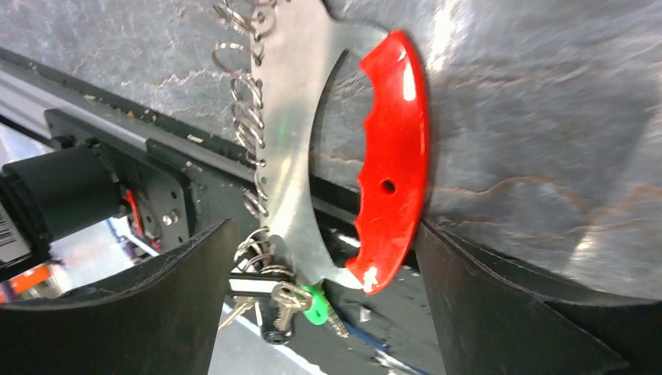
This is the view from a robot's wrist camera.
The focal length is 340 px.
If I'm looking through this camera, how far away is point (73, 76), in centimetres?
28.5

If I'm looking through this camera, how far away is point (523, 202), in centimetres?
12.1

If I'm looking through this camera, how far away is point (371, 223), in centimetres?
15.1

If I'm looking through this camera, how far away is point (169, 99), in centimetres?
21.4

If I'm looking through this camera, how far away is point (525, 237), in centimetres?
12.5

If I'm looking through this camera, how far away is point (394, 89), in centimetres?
12.5

